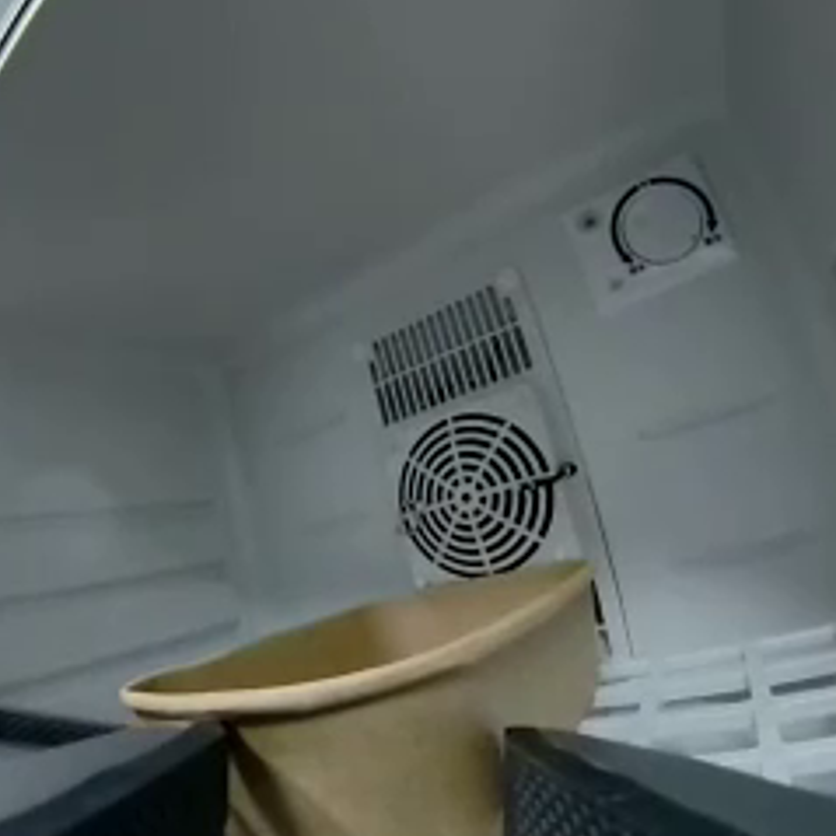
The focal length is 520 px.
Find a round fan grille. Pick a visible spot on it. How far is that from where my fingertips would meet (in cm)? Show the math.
Where the fingertips would meet: at (344, 725), depth ≈ 10.7 cm
Round fan grille: at (477, 494), depth ≈ 24.6 cm
Ahead = object depth - fingertip depth = 24.6 - 10.7 = 13.9 cm
Right of the fingertips ≈ 5.5 cm
Down from the fingertips ≈ -4.5 cm
Total distance = √(ahead² + right² + down²) = √(13.9² + 5.5² + (-4.5)²) = 15.6 cm
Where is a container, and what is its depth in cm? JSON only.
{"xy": [365, 722], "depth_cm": 8.8}
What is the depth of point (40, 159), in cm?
15.0
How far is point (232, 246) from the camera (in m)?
0.23
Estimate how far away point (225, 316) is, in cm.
29.5
